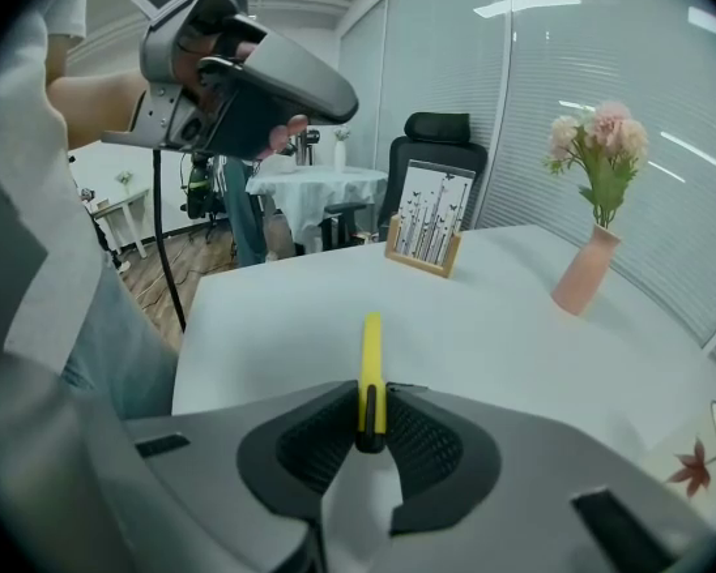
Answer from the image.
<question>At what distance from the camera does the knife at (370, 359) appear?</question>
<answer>13.4 cm</answer>
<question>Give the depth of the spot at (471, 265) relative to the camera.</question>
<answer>29.6 cm</answer>
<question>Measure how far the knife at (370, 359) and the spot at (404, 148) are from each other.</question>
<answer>116.0 cm</answer>
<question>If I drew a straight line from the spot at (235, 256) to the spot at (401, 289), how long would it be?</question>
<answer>204.5 cm</answer>
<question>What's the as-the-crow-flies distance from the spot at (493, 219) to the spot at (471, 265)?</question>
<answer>72.4 cm</answer>
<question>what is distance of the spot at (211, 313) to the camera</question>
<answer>19.1 cm</answer>
